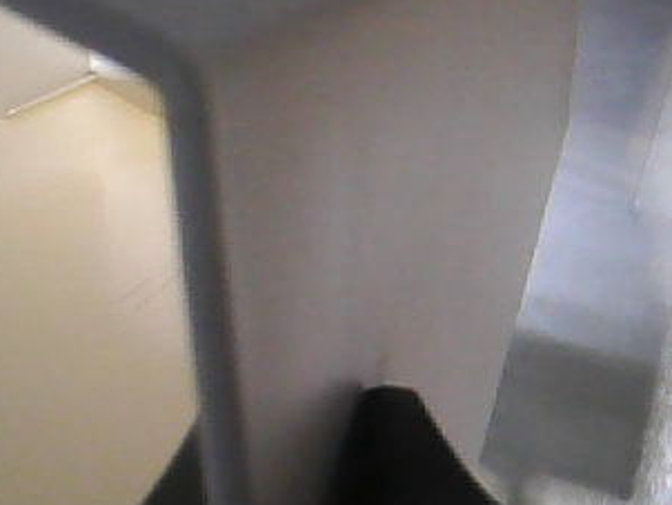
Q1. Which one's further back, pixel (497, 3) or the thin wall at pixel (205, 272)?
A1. That's pixel (497, 3).

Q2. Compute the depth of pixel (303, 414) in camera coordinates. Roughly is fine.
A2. It's roughly 96 mm from the lens.

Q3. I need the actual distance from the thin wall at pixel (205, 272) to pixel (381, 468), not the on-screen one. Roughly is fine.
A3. approx 35 mm

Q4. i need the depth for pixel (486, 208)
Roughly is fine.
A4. Pixel (486, 208) sits about 192 mm away.

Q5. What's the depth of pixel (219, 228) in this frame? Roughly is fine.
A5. That's 70 mm.

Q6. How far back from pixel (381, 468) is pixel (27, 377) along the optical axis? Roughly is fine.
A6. Looks like 238 mm.

